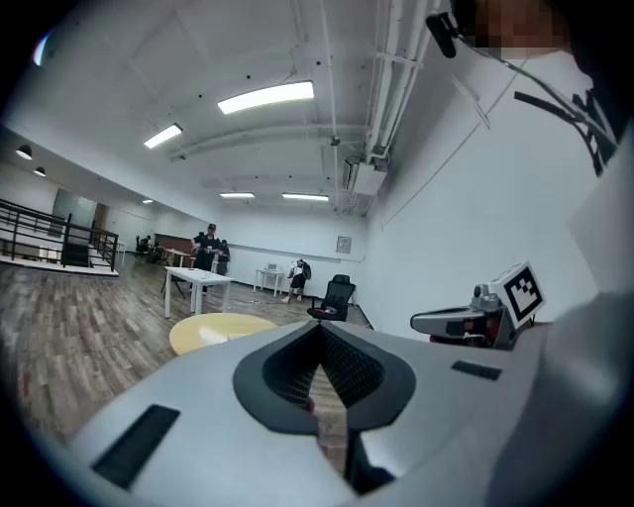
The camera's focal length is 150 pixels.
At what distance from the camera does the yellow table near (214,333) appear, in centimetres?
61.7 cm
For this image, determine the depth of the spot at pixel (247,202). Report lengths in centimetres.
514.3 cm
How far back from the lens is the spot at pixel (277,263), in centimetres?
521.6 cm
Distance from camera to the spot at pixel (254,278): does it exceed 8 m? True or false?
false
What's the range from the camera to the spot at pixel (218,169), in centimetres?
364.5 cm
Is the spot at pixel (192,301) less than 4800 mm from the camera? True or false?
true
